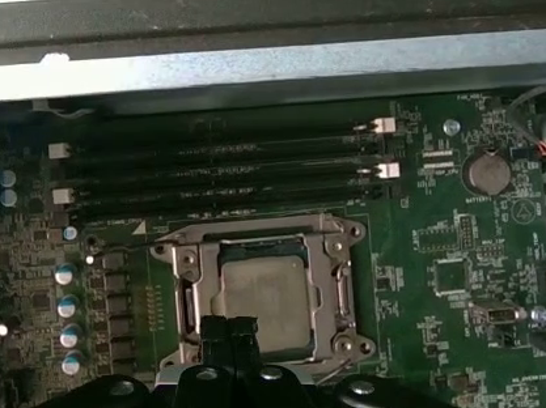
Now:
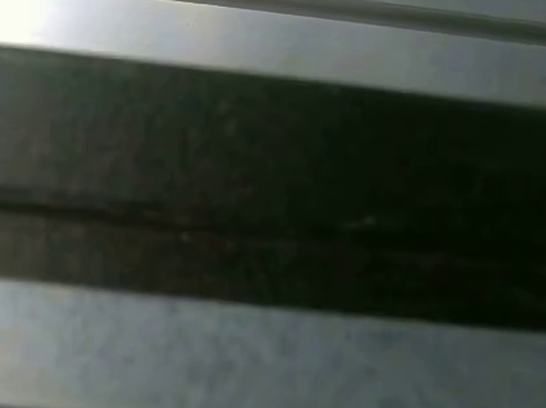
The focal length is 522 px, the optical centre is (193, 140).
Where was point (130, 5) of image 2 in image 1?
out of view
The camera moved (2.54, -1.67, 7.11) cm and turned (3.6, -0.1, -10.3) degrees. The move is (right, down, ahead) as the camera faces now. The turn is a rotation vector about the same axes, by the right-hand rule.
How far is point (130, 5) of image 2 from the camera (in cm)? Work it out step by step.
Match in image 1: out of view, so can't triangulate
Depth by eye ≈ 20.7 cm
